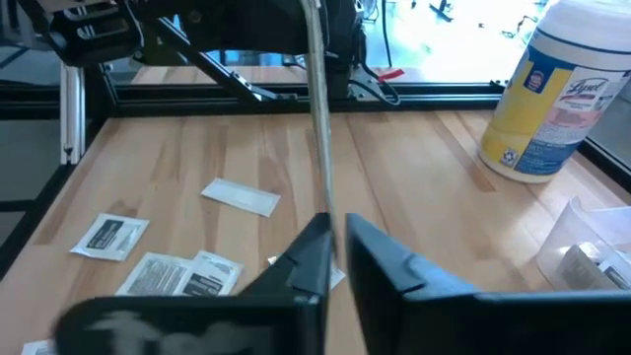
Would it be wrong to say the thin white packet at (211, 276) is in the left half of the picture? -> no
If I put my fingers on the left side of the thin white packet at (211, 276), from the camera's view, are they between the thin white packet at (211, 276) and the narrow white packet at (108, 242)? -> yes
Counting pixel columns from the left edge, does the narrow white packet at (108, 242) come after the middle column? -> no
